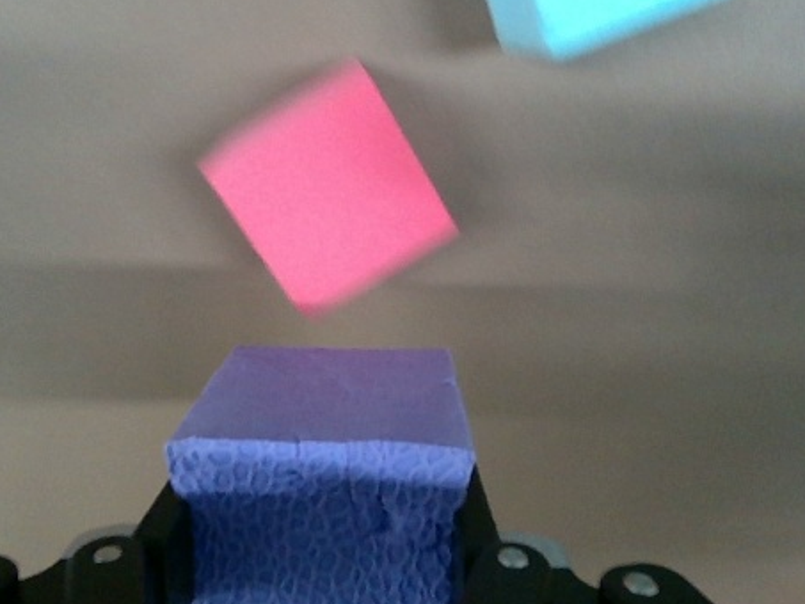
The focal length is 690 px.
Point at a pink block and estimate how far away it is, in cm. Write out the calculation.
Location: (324, 183)
Endpoints: (249, 237), (408, 144)
Apparent size = √((408 − 249)² + (237 − 144)²) = 184 px
Real size ≈ 5.8 cm
Depth = focal length × real size ÷ apparent size = 690 × 5.8 ÷ 184 = 21.8 cm
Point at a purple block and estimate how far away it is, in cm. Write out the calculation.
Location: (320, 464)
Endpoints: (193, 510), (458, 508)
Apparent size = √((458 − 193)² + (510 − 508)²) = 265 px
Real size ≈ 5.3 cm
Depth = focal length × real size ÷ apparent size = 690 × 5.3 ÷ 265 = 13.8 cm
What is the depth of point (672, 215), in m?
0.289
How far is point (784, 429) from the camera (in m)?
0.329
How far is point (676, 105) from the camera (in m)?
0.274
